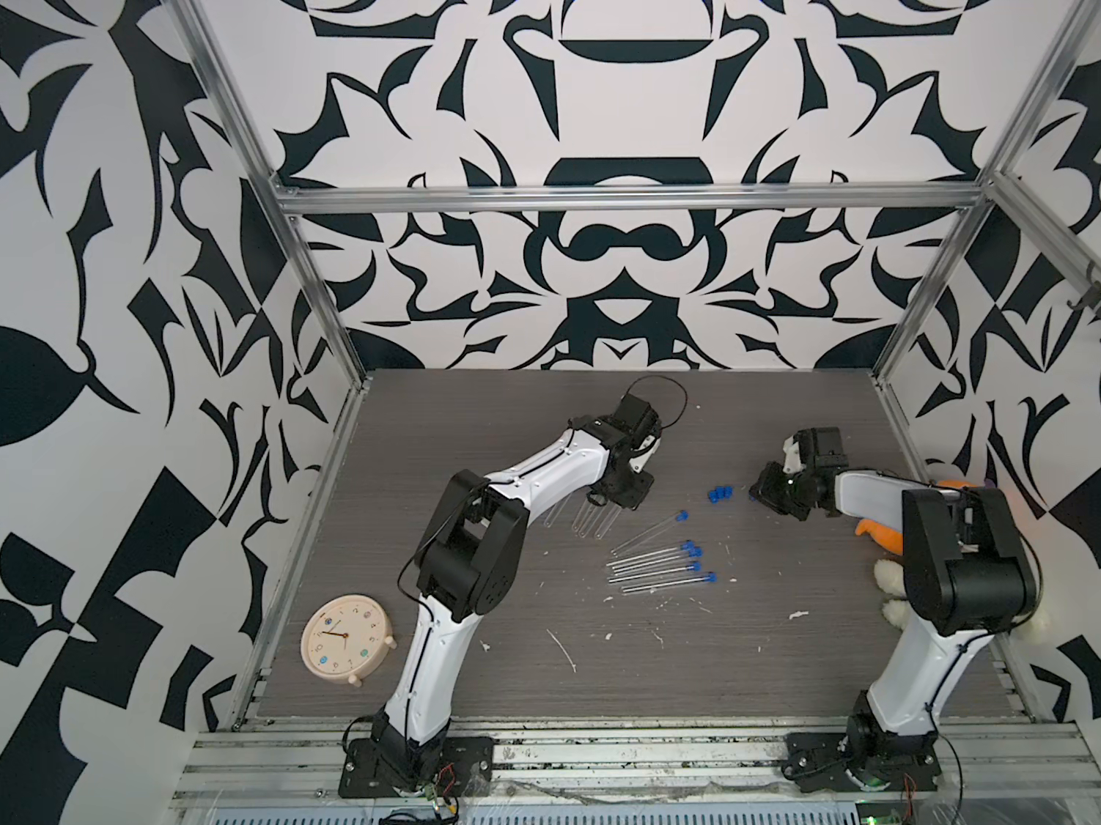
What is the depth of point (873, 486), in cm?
66.6
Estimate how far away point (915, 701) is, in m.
0.607
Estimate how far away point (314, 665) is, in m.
0.817
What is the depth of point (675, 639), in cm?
86.6
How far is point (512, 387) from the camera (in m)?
1.267
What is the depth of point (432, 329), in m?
1.197
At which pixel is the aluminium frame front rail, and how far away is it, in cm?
(981, 760), 76.9 cm
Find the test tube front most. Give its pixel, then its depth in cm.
(709, 578), 92.3 cm
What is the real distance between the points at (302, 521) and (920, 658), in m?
1.023
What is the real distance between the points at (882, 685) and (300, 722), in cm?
79.9
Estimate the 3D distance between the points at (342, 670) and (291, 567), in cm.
27.7
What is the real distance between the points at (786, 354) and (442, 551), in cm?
96.0
